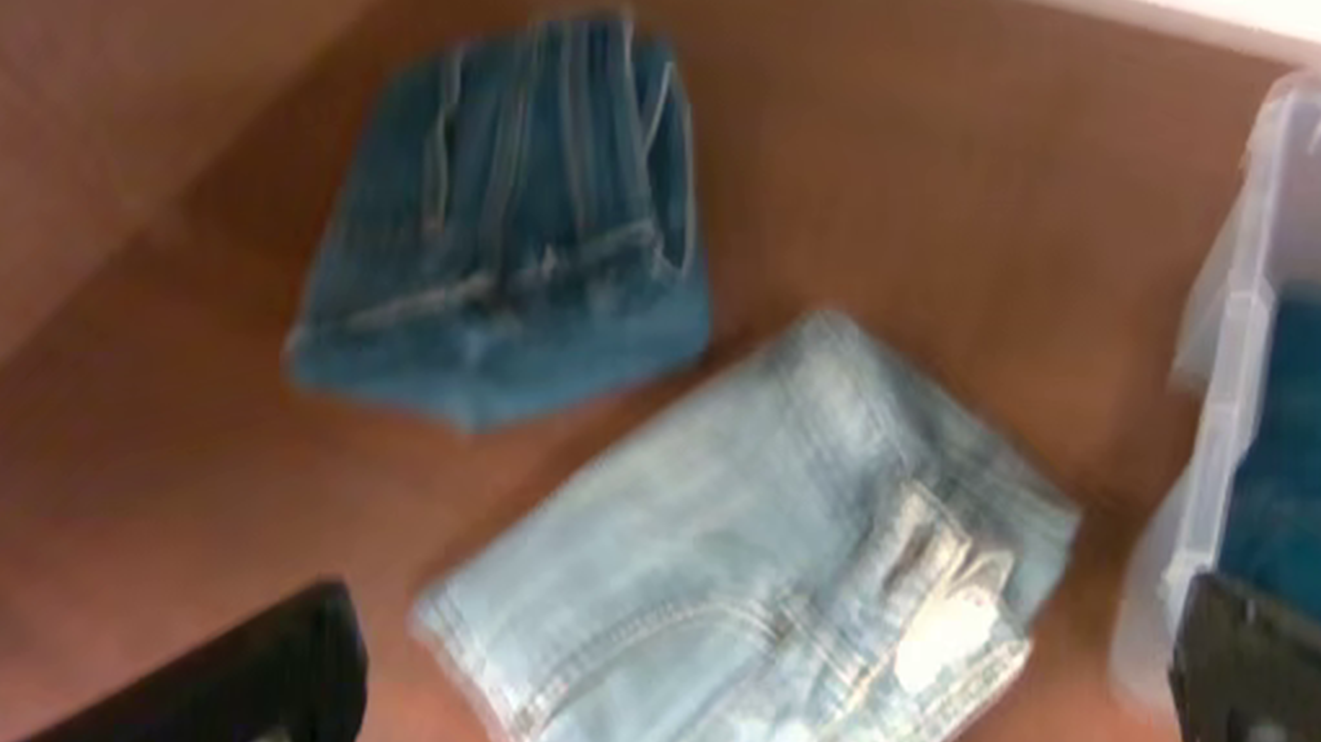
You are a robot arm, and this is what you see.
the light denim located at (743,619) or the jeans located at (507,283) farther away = jeans
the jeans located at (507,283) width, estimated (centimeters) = 20.1
